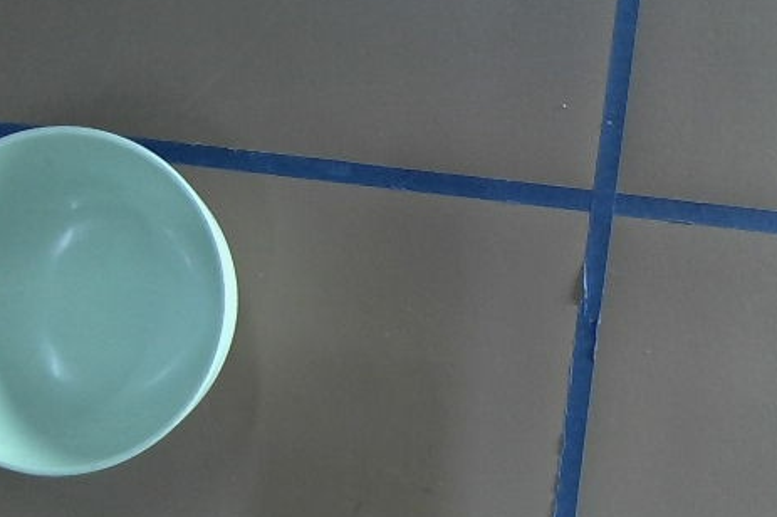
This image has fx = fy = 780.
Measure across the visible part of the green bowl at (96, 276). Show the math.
Real size: about 13.2 cm
Edge pixels: (96, 131), (96, 469)
Apparent size = 469 - 131 = 338 px
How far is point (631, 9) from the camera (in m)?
0.352
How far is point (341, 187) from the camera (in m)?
0.356
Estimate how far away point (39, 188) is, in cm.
33.0
